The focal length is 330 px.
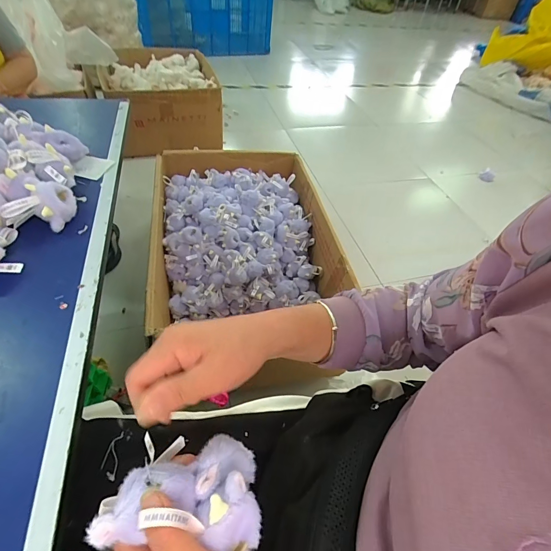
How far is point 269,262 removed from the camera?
3.136 feet

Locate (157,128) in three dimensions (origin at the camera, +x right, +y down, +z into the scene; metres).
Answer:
(-0.504, -0.632, 1.422)

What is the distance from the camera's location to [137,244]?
122.0cm

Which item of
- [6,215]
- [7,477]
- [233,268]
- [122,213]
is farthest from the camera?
[122,213]

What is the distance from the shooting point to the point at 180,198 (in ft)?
3.419

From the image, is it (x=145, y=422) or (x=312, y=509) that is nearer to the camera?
(x=145, y=422)

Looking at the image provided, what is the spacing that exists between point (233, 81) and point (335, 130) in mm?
908

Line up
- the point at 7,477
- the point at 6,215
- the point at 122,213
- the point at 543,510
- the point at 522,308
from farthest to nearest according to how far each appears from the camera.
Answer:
the point at 122,213 > the point at 6,215 > the point at 7,477 > the point at 522,308 > the point at 543,510

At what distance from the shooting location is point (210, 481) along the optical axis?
25.7 cm

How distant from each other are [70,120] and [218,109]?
847 mm

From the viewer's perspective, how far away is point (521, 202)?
1.625 meters

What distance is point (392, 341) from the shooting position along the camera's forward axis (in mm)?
367

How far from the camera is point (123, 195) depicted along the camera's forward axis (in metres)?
1.294

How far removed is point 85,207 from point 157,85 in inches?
49.23

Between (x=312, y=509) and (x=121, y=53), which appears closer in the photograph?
(x=312, y=509)

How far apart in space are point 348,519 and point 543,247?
0.243 m

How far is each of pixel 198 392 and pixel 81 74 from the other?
1.613m

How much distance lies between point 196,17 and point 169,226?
6.339ft

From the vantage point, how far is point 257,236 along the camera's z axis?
0.967 m

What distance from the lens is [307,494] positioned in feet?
0.985

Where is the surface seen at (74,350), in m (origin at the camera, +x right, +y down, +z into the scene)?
(-0.205, 0.077, 0.339)

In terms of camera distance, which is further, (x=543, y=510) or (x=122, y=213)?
(x=122, y=213)

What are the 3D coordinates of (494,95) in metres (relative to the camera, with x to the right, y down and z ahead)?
(1.497, -1.231, 2.270)
